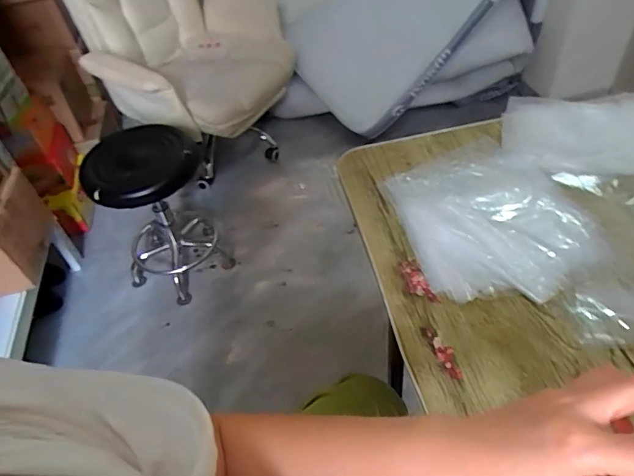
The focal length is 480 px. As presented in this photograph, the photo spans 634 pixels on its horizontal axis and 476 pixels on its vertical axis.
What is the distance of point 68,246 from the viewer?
71.17 inches

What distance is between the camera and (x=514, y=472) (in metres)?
0.29

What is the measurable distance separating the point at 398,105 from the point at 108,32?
1.32 meters

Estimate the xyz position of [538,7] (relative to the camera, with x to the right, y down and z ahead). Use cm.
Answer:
(78.4, -81.8, 168.3)

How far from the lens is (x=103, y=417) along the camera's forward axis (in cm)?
27.4

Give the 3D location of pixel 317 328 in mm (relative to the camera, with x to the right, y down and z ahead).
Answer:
(2, 273, 1428)

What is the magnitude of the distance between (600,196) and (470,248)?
0.21 metres

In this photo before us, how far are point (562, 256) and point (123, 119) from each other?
6.549ft

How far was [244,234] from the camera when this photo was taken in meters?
1.85

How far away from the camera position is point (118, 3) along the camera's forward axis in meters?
2.32

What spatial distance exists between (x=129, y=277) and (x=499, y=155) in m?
1.42

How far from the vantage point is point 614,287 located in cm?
55.8

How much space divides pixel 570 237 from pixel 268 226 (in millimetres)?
1343

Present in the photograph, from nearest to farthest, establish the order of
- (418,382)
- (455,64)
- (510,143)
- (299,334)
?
(418,382) < (510,143) < (299,334) < (455,64)

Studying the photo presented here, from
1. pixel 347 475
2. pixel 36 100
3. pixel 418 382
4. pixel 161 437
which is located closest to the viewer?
pixel 161 437

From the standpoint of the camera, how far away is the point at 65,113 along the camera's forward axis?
7.523 feet

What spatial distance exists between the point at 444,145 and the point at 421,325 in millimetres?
355

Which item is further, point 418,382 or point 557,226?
point 557,226

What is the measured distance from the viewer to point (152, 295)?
166.2 centimetres

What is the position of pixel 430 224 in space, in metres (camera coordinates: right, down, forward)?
(0.150, -0.017, 0.629)

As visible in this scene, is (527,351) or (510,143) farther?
(510,143)

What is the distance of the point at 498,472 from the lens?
0.29m

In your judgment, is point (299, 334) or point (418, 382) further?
point (299, 334)
